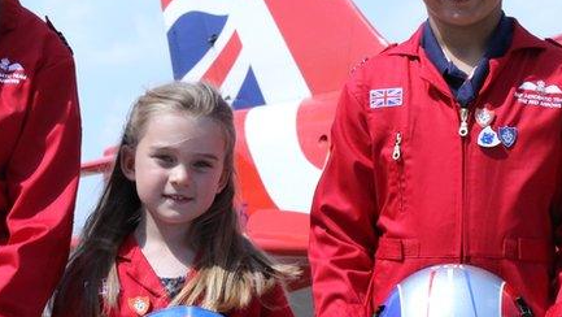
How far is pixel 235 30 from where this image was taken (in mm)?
12034

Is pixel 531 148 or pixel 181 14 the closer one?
pixel 531 148

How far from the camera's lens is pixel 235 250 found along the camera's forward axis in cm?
355

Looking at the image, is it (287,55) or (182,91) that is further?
(287,55)

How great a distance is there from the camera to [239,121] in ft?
34.7

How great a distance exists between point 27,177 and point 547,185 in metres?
1.12

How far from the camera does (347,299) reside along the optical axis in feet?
11.0

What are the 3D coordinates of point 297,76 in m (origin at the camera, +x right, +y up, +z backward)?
(0.13, 0.61, -11.46)

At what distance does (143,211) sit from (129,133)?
19 cm

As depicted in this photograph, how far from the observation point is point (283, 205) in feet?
32.3

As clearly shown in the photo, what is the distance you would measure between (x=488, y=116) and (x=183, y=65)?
355 inches

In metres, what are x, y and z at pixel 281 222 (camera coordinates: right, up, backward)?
(0.00, -0.40, -9.55)

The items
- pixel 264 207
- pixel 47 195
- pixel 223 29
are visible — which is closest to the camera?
pixel 47 195

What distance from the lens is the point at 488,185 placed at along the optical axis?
11.0ft

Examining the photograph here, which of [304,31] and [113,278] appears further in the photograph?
[304,31]

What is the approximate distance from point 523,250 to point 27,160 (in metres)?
1.09

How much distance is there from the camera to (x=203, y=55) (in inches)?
478

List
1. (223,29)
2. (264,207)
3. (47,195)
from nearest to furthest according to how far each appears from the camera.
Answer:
(47,195)
(264,207)
(223,29)

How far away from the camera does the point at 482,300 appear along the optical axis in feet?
9.96

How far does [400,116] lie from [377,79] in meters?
0.12

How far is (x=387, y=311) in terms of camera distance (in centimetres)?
311

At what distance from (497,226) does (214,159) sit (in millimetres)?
693

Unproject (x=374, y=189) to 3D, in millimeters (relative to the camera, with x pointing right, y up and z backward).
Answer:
(211, -69, -3477)
